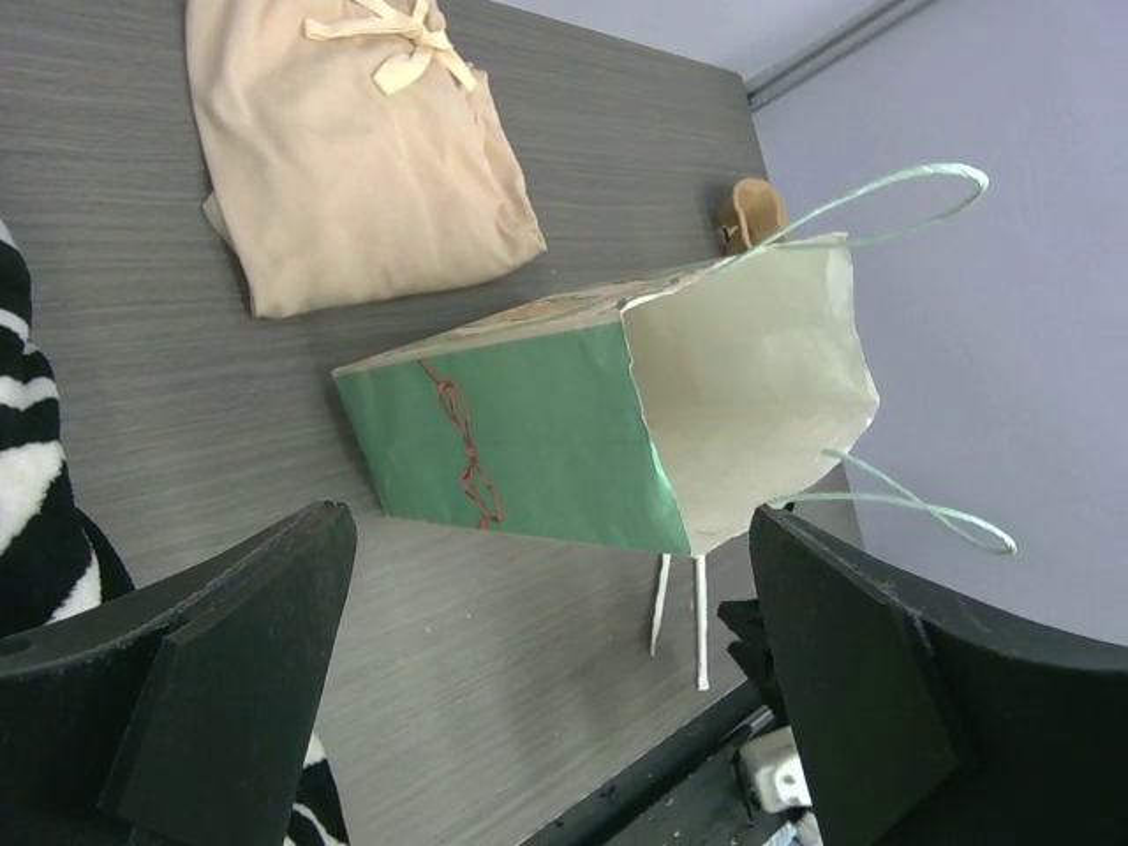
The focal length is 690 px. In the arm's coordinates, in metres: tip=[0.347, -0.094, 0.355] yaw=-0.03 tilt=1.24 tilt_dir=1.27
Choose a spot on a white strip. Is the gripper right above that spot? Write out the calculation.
White strip: at (18, 395)
Spot straight below the gripper: (198, 580)
Error right in the picture ≈ -0.099 m
Error up in the picture ≈ 0.064 m
Picture right, in the arm's axes = (cos(yaw), sin(yaw)) = (cos(-0.03), sin(-0.03)) = (1.000, -0.030)
Picture up, in the arm's axes = (-sin(yaw), cos(yaw)) = (0.030, 1.000)
Move = error right × picture right + error up × picture up = -0.099 × (1.000, -0.030) + 0.064 × (0.030, 1.000) = (-0.097, 0.067) m
Goal = tip + move = (0.347, -0.094) + (-0.097, 0.067) = (0.250, -0.027) m
Distance to move = √((-0.097)² + 0.067²) = 0.118 m
Lined up (within 0.02 m)? 0.118 ≥ 0.02, so no
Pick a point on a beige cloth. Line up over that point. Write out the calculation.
Beige cloth: at (362, 192)
Spot straight below the gripper: (198, 580)
Error right in the picture ≈ 0.064 m
Error up in the picture ≈ 0.268 m
Picture right, in the arm's axes = (cos(yaw), sin(yaw)) = (cos(-0.03), sin(-0.03)) = (1.000, -0.030)
Picture up, in the arm's axes = (-sin(yaw), cos(yaw)) = (0.030, 1.000)
Move = error right × picture right + error up × picture up = 0.064 × (1.000, -0.030) + 0.268 × (0.030, 1.000) = (0.072, 0.266) m
Goal = tip + move = (0.347, -0.094) + (0.072, 0.266) = (0.419, 0.172) m
Distance to move = √(0.072² + 0.266²) = 0.276 m
Lined up before moving (within 0.02 m)? 0.276 ≥ 0.02, so no
